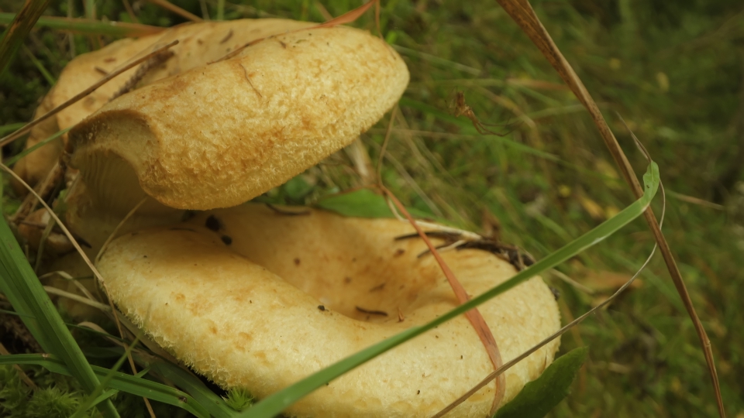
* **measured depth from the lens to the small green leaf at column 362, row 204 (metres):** 0.206
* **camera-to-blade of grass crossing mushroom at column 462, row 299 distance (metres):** 0.165
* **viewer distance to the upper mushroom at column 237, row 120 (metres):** 0.139
